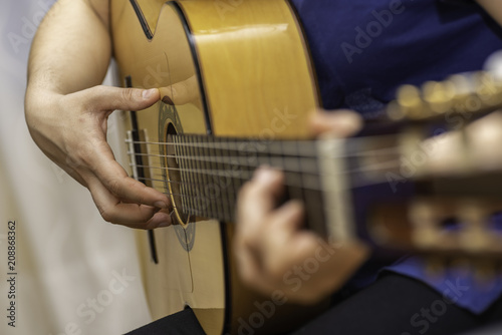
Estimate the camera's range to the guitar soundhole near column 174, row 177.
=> 673mm
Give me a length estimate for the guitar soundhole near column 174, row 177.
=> 84mm
